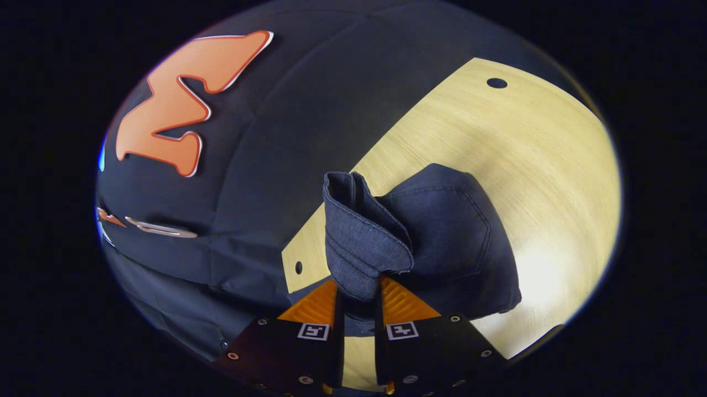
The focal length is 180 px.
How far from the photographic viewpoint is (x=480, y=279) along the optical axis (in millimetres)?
145

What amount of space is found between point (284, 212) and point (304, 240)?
152 millimetres

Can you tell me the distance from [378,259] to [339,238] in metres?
0.030

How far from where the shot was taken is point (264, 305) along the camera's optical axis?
2.583 feet

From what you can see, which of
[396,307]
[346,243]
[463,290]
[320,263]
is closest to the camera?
[396,307]

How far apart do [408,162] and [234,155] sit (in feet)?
1.228

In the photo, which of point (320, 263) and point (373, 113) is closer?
point (373, 113)

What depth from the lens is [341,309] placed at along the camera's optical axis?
0.091 m

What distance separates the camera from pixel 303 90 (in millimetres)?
245

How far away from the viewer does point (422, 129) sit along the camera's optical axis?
35.2cm

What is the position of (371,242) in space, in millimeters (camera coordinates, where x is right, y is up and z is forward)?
(10, -27, 105)

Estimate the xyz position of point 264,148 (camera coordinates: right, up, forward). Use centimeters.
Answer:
(-18.8, 13.0, 31.6)

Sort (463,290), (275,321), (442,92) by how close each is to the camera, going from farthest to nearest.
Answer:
1. (442,92)
2. (463,290)
3. (275,321)

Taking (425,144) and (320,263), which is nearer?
(425,144)

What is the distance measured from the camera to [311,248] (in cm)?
56.6

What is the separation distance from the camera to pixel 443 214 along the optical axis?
183 mm

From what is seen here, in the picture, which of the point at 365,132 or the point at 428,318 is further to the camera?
the point at 365,132

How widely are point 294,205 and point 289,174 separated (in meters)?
0.152

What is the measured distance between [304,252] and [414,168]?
19.44 inches

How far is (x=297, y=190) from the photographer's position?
1.572 ft

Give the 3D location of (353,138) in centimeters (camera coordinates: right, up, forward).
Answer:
(-0.4, 17.7, 40.2)

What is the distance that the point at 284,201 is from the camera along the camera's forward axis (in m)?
0.494

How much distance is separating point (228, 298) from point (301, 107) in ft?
3.485
